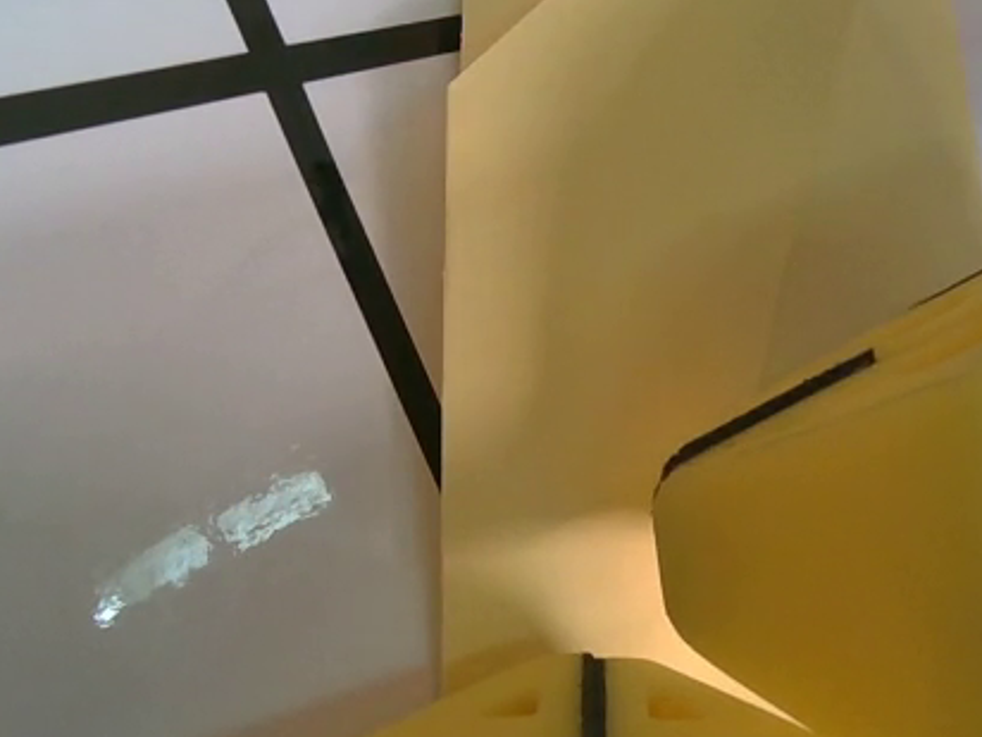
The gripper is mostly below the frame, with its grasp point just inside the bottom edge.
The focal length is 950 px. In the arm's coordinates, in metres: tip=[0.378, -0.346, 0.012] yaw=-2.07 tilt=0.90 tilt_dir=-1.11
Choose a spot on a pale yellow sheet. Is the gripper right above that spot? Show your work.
Pale yellow sheet: pixel (713, 160)
Going straight down, the gripper lands at: (593, 706)
Error right in the picture ≈ 0.022 m
Error up in the picture ≈ 0.067 m
Picture right, in the arm's axes = (cos(yaw), sin(yaw)) = (cos(-2.07), sin(-2.07)) = (-0.479, -0.878)
Picture up, in the arm's axes = (-sin(yaw), cos(yaw)) = (0.878, -0.479)
Move = error right × picture right + error up × picture up = 0.022 × (-0.479, -0.878) + 0.067 × (0.878, -0.479) = (0.048, -0.051) m
New position = tip + move = (0.378, -0.346) + (0.048, -0.051) = (0.426, -0.397) m
Distance to move = √(0.048² + (-0.051)²) = 0.070 m
Lined up (within 0.02 m)? 0.070 ≥ 0.02, so no
